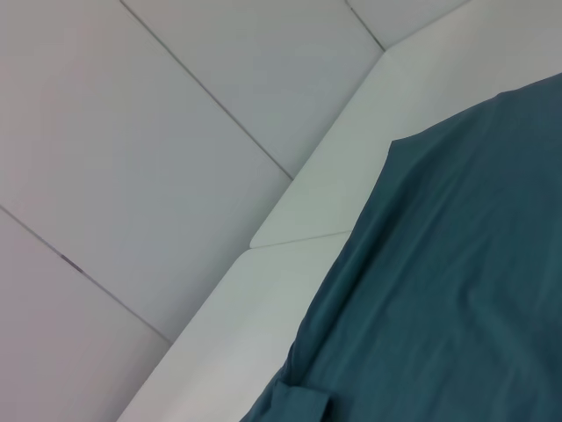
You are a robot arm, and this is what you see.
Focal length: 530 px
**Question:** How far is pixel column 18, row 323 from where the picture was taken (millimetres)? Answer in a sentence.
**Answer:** I'd estimate 830 mm.

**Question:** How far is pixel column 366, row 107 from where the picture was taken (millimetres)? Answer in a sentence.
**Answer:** I'd estimate 1024 mm.

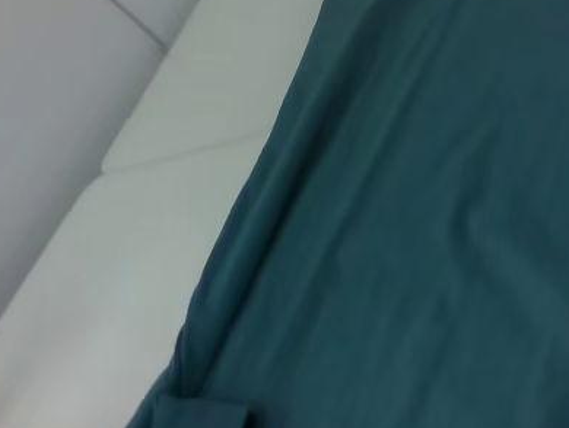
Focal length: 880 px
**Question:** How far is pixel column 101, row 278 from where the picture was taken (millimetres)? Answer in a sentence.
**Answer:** I'd estimate 740 mm.

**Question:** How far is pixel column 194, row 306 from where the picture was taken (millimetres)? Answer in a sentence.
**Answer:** I'd estimate 550 mm.

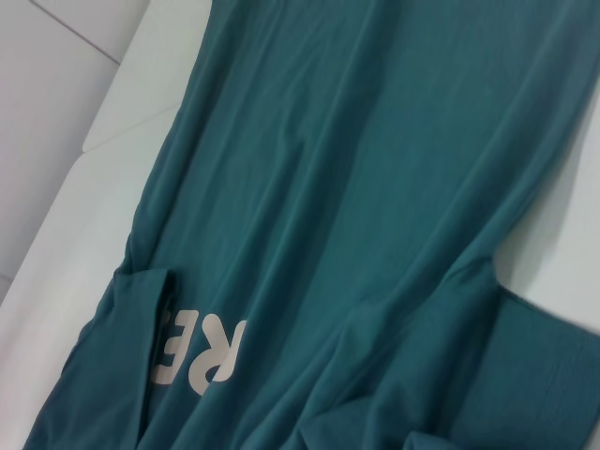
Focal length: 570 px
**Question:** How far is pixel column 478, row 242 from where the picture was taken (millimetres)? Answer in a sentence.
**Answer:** I'd estimate 257 mm.

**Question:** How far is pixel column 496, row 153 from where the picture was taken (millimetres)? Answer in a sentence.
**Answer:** I'd estimate 273 mm.

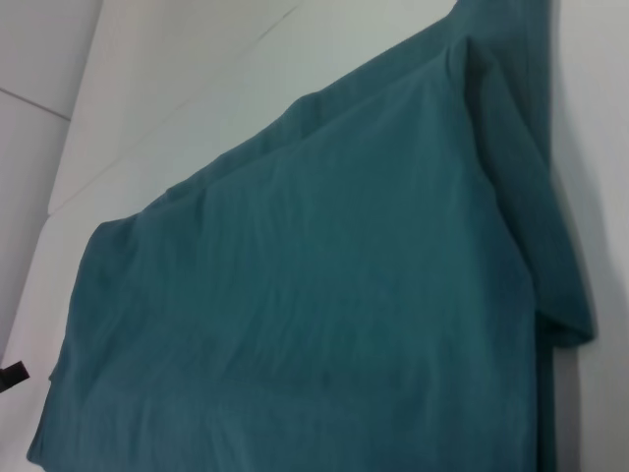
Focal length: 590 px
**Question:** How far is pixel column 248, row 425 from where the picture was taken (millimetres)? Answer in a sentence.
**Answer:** I'd estimate 318 mm.

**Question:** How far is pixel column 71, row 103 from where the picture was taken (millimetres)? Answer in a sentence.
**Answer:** I'd estimate 997 mm.

